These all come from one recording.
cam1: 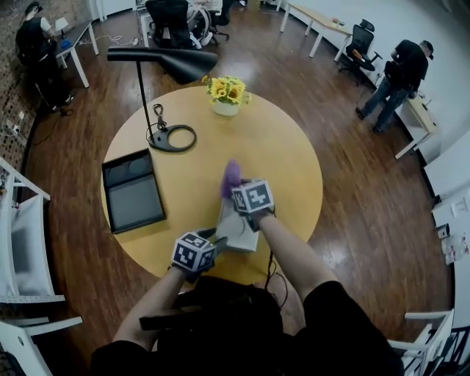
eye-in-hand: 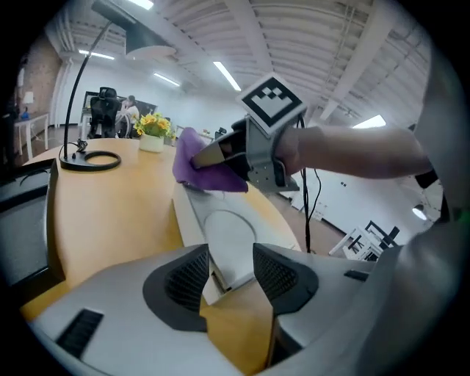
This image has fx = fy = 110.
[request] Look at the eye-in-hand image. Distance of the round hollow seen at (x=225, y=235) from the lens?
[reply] 5.4 inches
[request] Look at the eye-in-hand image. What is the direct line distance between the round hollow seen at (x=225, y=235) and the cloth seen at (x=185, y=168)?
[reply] 5.0 inches
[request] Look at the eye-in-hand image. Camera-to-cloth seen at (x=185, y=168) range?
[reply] 7.0 inches
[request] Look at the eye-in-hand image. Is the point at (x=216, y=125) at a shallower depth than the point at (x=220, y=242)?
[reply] no
